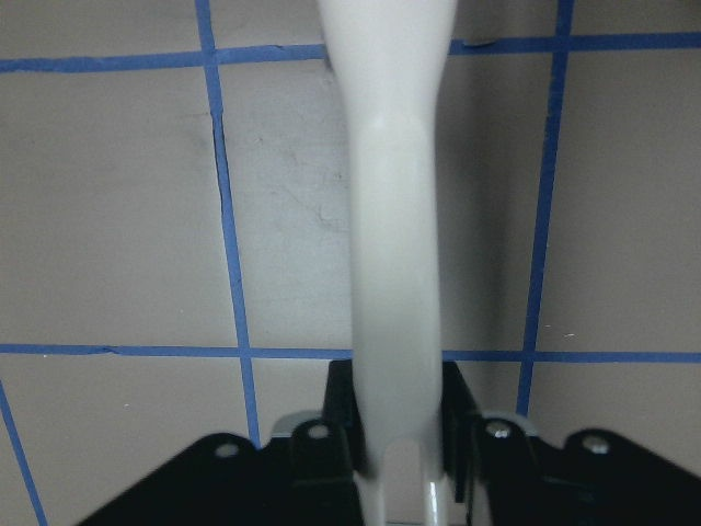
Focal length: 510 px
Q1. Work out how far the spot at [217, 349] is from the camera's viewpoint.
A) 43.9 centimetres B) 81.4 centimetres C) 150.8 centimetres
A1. A

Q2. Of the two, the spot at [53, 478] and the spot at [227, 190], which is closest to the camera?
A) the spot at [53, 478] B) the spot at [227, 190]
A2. B

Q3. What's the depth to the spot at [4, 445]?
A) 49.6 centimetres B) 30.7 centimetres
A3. A

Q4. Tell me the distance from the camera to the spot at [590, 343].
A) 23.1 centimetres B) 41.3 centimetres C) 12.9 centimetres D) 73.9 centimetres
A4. B

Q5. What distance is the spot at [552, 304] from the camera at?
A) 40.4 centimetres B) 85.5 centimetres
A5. A

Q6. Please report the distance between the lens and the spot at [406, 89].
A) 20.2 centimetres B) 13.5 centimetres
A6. B

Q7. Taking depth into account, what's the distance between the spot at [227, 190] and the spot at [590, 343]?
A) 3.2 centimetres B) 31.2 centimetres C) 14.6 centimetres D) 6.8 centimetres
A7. B

